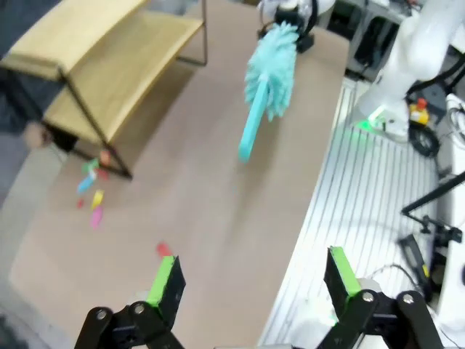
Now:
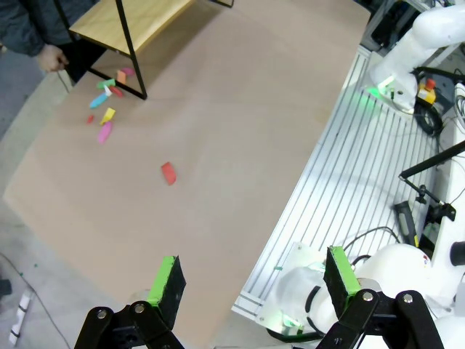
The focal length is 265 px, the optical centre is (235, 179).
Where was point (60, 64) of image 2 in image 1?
[46, 141]
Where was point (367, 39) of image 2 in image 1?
[350, 62]
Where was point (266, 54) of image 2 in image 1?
[248, 112]
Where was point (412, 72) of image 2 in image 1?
[401, 98]
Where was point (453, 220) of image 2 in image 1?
[460, 242]
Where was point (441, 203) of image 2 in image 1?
[446, 228]
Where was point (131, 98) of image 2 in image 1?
[117, 180]
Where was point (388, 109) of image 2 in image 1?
[381, 141]
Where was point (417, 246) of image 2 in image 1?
[427, 276]
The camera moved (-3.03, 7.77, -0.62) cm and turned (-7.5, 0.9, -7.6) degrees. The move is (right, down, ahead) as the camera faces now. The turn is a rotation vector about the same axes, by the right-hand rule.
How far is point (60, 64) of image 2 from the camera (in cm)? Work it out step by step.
Match in image 1: (46, 141)
Lens distortion: too large to triangulate
Depth by eye ≈ 67.8 cm
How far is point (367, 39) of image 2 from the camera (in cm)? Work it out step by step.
Match in image 1: (350, 62)
Lens distortion: too large to triangulate
Depth by eye ≈ 174.7 cm
